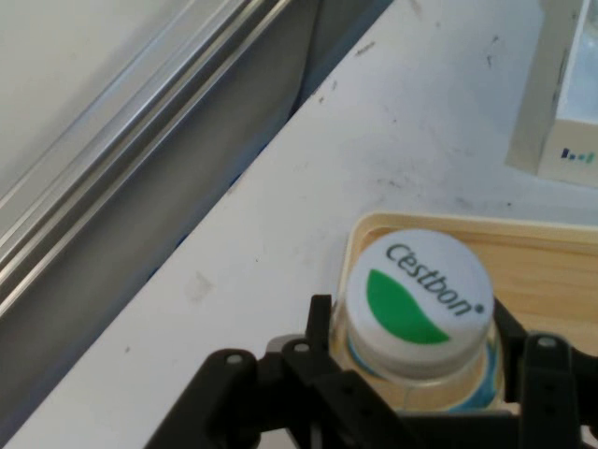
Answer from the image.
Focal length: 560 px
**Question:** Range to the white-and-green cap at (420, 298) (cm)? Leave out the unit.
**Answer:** 14.2

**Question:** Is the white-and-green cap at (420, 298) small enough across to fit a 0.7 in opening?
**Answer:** no

